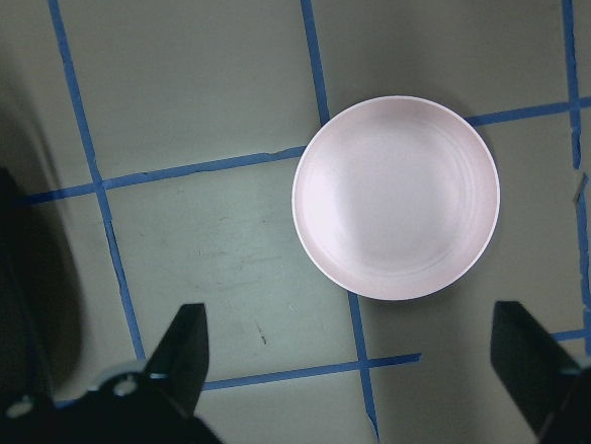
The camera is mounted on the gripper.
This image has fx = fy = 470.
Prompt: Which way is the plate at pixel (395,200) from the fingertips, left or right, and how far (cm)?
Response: right 6.1 centimetres

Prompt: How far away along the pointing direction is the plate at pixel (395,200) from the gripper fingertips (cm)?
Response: approximately 31.5 centimetres

